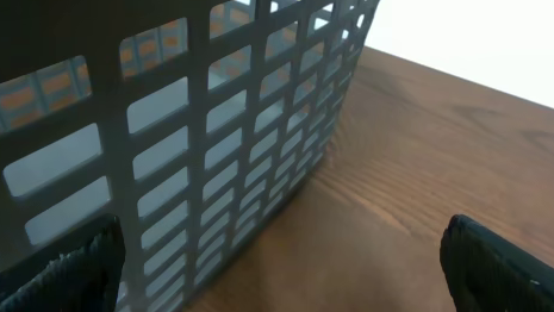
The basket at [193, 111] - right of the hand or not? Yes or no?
no
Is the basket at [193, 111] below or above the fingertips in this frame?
above
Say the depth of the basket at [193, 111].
14.7 cm
